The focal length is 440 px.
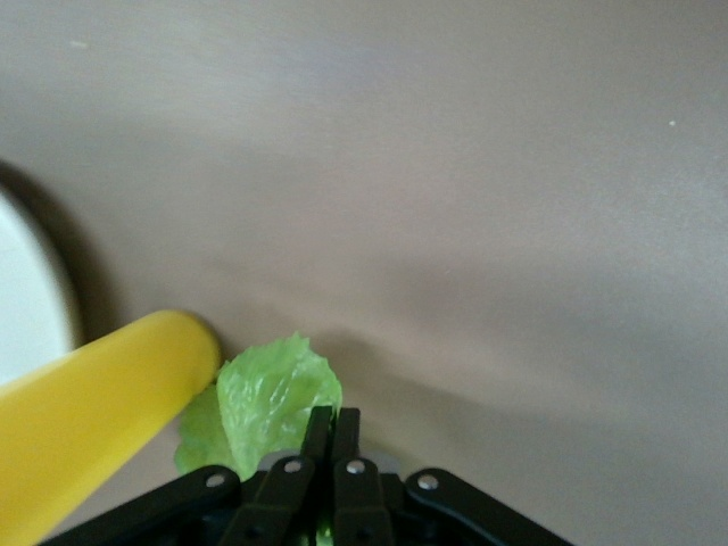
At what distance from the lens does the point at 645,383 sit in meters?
0.197

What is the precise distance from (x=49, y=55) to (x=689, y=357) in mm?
315

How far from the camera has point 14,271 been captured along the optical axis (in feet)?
0.671

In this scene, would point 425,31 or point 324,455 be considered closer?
point 324,455

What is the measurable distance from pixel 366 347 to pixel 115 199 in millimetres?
137

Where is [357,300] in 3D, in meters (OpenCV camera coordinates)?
(-0.004, 0.012, 0.202)

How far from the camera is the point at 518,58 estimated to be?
17.7 centimetres

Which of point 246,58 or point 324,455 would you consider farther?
point 246,58

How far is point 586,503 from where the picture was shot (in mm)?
210

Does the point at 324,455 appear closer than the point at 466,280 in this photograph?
Yes

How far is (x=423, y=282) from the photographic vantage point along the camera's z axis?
19.8 cm

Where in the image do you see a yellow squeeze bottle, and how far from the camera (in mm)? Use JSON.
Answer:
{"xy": [91, 422], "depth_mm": 146}

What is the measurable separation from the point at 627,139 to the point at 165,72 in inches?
7.81

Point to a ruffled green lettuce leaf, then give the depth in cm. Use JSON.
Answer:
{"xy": [273, 393], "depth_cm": 16.9}

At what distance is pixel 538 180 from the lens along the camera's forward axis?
0.185 meters

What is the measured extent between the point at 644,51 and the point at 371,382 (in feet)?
0.589

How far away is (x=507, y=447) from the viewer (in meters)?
0.208

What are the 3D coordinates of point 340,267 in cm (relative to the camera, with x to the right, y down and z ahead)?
(-1.2, -0.3, 20.0)

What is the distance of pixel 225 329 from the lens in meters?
0.213
